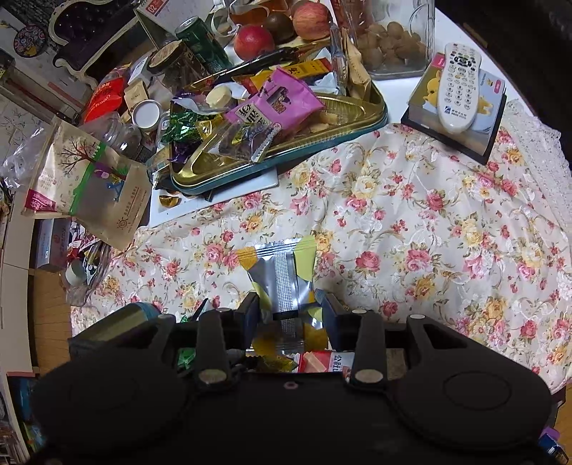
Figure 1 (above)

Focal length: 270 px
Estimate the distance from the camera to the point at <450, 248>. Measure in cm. I'd say 25.2 centimeters.
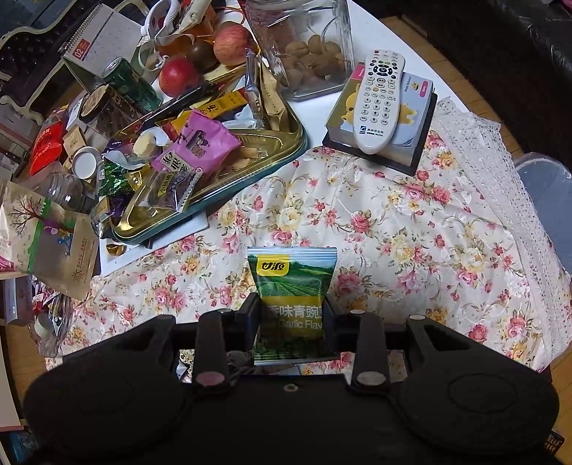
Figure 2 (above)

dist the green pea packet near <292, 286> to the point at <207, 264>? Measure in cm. ~23.0 centimeters
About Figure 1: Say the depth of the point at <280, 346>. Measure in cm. The depth is 13.7 centimeters.
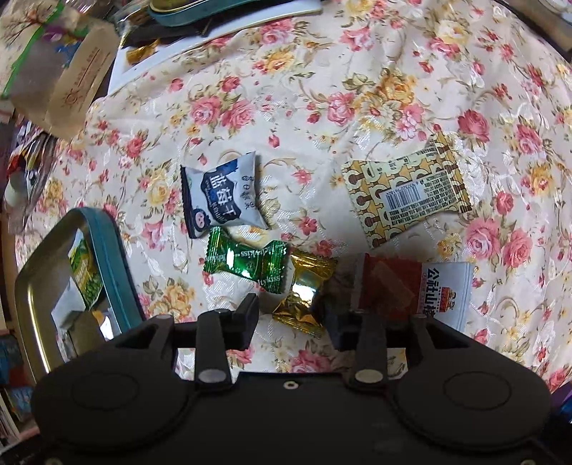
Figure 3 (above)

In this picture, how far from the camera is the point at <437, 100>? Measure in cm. Estimated at 14.4 centimeters.
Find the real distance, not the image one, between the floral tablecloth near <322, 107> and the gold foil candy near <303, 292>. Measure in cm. It comes to 12.2 centimeters.
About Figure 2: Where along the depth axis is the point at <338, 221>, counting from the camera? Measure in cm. Maybe 30.4 centimeters.
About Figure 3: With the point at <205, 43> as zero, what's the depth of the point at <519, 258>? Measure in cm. Close to -4.4 centimeters.
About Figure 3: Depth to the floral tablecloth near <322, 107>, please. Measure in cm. Estimated at 16.6 centimeters.
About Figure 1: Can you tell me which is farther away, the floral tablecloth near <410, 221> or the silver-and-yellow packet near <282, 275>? The floral tablecloth, I'd say.
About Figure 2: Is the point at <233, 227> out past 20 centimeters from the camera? yes
